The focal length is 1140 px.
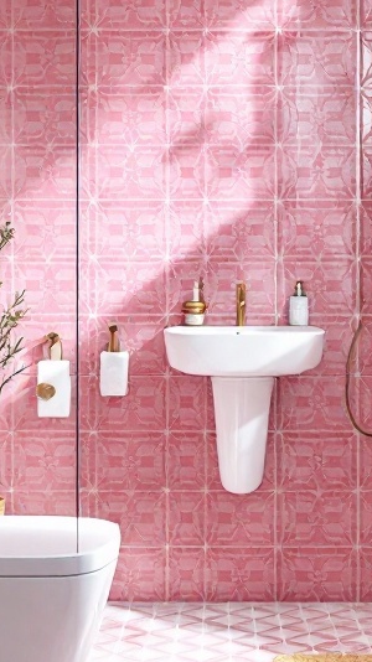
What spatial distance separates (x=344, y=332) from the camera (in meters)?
3.88

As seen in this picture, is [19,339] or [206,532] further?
[206,532]

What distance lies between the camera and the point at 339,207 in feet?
12.6

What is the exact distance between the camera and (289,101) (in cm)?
384

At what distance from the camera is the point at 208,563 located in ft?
12.8

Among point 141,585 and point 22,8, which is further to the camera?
point 141,585

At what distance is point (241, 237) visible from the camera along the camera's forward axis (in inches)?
152

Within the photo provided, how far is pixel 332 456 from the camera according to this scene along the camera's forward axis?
390cm

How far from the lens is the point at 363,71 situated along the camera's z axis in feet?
12.6

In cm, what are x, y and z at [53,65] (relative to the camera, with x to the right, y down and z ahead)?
(-31, -62, 265)

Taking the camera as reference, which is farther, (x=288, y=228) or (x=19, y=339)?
(x=288, y=228)

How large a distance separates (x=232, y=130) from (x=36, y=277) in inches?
61.3

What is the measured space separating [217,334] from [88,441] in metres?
0.65

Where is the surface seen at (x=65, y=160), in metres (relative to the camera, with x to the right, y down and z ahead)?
(-0.29, -0.41, 2.70)

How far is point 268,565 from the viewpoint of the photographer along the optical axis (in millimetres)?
3909

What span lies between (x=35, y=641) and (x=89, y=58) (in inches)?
78.0

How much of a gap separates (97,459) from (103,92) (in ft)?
4.08

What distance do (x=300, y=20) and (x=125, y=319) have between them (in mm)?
1170

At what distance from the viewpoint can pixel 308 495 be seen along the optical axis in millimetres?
3896

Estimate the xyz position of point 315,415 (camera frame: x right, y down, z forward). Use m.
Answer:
(0.44, 0.29, 3.89)

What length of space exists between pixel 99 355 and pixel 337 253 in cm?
88
